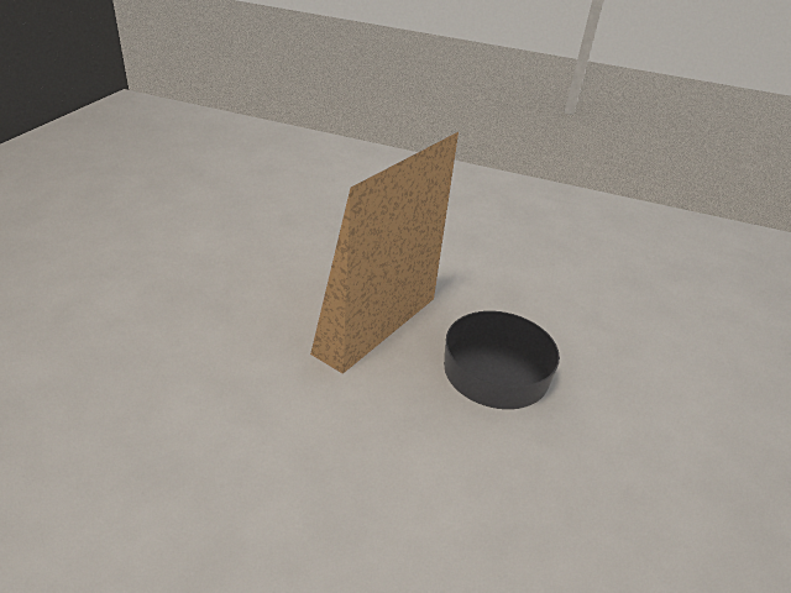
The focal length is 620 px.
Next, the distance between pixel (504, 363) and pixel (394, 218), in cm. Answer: 18.7
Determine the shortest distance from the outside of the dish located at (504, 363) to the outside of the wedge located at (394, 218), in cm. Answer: 5.5
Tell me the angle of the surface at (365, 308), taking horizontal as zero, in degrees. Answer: 90
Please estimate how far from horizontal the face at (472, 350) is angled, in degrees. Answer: 0
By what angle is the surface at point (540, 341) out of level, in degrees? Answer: 86
